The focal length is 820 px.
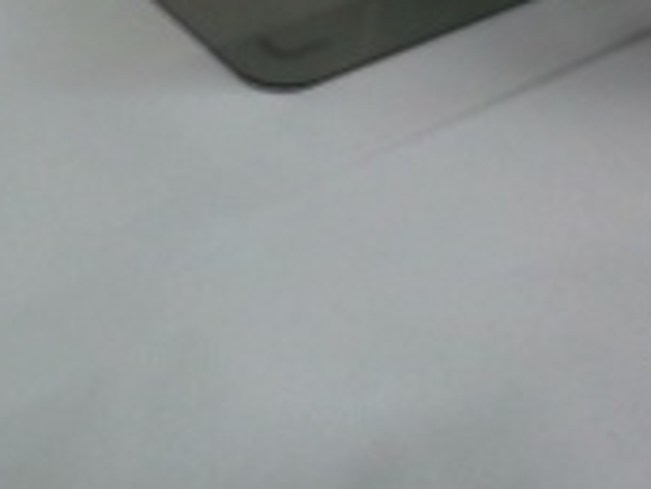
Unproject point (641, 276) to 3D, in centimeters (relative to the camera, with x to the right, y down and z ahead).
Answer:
(8.7, 0.8, 24.6)

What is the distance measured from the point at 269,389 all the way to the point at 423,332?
45 mm

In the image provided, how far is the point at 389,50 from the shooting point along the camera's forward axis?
0.31m

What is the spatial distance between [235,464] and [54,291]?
0.235ft

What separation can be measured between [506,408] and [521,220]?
67 millimetres

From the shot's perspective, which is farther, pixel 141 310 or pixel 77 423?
pixel 141 310

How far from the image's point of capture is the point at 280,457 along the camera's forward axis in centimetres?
19.6

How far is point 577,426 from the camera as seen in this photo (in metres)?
0.21

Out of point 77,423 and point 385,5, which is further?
point 385,5

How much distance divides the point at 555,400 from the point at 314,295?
0.214ft

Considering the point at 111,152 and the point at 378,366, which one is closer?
the point at 378,366

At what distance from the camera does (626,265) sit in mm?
248

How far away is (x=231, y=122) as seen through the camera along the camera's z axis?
0.28m

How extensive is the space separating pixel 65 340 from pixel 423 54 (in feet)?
0.58

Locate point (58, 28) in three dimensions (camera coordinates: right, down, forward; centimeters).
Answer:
(-10.6, -8.6, 30.9)

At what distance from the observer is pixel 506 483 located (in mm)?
198

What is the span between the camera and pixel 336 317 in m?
0.23

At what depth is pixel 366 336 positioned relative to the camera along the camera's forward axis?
222 mm

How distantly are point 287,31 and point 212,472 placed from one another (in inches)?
5.89

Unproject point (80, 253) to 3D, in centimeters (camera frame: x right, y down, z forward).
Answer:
(-7.1, 0.3, 23.2)

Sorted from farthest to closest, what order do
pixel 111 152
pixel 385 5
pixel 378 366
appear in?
1. pixel 385 5
2. pixel 111 152
3. pixel 378 366

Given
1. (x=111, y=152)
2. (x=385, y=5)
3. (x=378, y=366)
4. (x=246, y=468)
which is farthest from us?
(x=385, y=5)

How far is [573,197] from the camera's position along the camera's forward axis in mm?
265
